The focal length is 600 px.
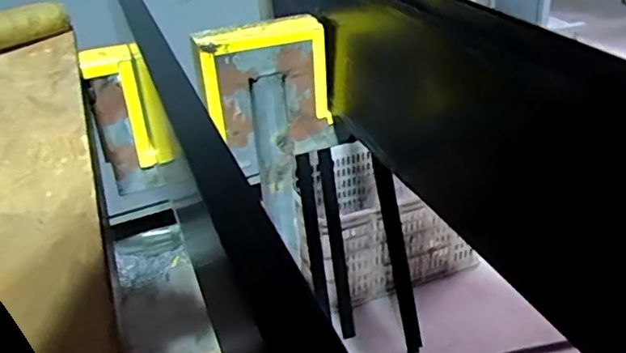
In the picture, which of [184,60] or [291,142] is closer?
[291,142]

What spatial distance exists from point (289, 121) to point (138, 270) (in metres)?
1.298

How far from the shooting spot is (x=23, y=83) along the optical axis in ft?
1.494

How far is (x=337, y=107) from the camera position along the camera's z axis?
622mm

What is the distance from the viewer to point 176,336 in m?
1.483

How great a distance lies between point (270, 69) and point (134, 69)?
0.128 metres

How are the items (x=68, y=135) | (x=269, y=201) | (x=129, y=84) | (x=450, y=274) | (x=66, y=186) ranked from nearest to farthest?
(x=66, y=186) → (x=68, y=135) → (x=129, y=84) → (x=269, y=201) → (x=450, y=274)

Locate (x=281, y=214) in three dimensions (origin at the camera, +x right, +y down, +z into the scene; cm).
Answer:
(-3.8, 4.6, 70.5)

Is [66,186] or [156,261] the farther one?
[156,261]

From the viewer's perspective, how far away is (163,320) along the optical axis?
1.518 metres

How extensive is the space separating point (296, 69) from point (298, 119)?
5.7cm

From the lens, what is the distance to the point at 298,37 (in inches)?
22.79

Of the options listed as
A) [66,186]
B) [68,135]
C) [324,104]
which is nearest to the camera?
[66,186]

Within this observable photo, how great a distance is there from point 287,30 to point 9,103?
26.1cm

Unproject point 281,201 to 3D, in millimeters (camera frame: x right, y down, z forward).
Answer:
(-37, 29, 699)

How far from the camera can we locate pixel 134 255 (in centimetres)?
178.6

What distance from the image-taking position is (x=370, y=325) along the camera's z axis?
1524mm

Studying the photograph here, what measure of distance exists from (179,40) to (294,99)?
1.025m

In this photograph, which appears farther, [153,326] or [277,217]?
[153,326]

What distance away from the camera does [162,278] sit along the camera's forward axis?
172.6 cm

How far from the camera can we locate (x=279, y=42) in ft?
1.883

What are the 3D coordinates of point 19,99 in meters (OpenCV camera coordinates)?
(-0.212, -0.055, 0.429)

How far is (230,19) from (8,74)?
1.176 m
